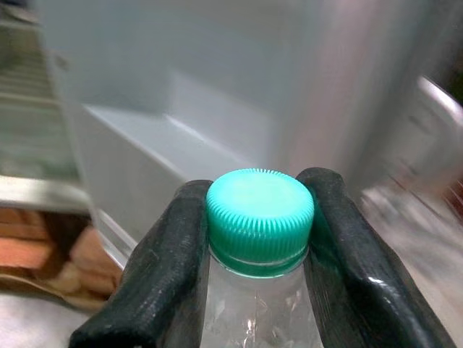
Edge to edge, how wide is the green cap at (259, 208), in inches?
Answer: 1.0
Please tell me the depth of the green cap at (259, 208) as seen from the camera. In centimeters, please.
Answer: 7.4
